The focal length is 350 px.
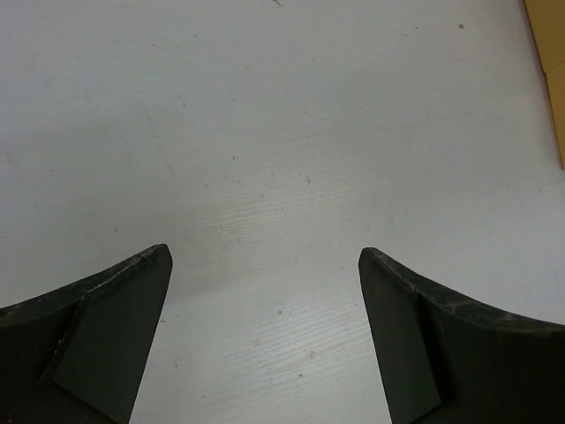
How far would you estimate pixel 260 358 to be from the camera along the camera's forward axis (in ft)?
0.928

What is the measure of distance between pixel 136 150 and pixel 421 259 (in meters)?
0.273

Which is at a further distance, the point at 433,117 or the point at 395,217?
the point at 433,117

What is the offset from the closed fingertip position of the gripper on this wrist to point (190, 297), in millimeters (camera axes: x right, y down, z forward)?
(-64, 49, 129)

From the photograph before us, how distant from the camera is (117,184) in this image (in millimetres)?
279

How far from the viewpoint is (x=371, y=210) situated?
0.322 meters

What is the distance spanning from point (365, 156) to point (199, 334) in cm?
21.6

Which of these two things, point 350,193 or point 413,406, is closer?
point 413,406

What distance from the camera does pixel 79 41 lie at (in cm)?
28.9

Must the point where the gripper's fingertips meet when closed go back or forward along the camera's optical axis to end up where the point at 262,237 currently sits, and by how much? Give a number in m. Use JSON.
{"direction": "forward", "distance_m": 0.148}

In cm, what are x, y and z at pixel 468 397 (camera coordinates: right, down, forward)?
(3.8, 3.6, 6.8)

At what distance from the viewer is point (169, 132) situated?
11.56 inches

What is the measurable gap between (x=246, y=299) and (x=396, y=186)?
0.176m

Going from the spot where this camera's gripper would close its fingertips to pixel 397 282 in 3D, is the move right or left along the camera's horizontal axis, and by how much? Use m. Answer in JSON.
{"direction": "right", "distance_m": 0.041}

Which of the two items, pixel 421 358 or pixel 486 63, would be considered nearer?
pixel 421 358

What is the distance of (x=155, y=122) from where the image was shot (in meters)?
0.292

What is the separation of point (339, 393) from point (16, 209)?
0.976ft

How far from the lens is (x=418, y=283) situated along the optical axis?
0.324 feet

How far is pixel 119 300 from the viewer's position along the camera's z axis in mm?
103

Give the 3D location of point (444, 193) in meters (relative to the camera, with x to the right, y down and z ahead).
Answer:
(0.166, -0.022, 0.340)

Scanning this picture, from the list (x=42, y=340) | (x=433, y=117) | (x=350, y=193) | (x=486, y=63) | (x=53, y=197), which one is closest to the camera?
(x=42, y=340)

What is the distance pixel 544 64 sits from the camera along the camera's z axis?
1.258 feet

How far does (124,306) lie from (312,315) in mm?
214

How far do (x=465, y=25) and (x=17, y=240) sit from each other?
0.478 meters

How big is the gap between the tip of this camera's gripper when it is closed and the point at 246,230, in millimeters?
147

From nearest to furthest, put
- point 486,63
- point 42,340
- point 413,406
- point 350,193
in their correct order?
point 42,340, point 413,406, point 350,193, point 486,63

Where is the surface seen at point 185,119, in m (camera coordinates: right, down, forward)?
(-0.077, -0.082, 0.298)
